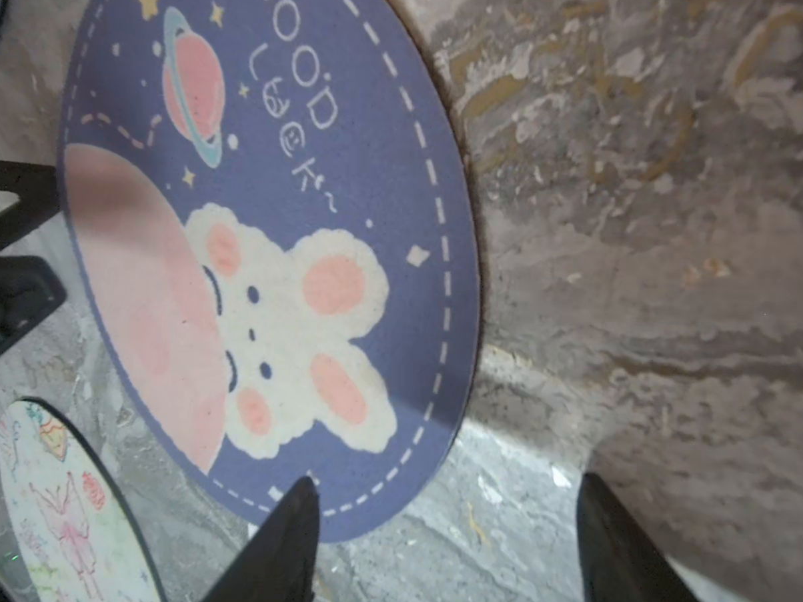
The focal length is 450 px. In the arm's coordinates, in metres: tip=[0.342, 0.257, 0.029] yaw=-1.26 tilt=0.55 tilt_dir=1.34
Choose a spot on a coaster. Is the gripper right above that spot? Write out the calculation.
Coaster: pixel (261, 171)
Going straight down, the gripper lands at: (489, 457)
Gap right in the picture: about -0.067 m
Gap up in the picture: about 0.063 m
Picture right, in the arm's axes = (cos(yaw), sin(yaw)) = (cos(-1.26), sin(-1.26)) = (0.306, -0.952)
Picture up, in the arm's axes = (-sin(yaw), cos(yaw)) = (0.952, 0.306)
Move = gap right * picture right + gap up * picture up = -0.067 * (0.306, -0.952) + 0.063 * (0.952, 0.306) = (0.039, 0.083) m
New position = tip + move = (0.342, 0.257) + (0.039, 0.083) = (0.381, 0.340) m
Length of the move = sqrt(0.039^2 + 0.083^2) = 0.092 m
Lined up (within 0.02 m)? 0.092 >= 0.02, so no
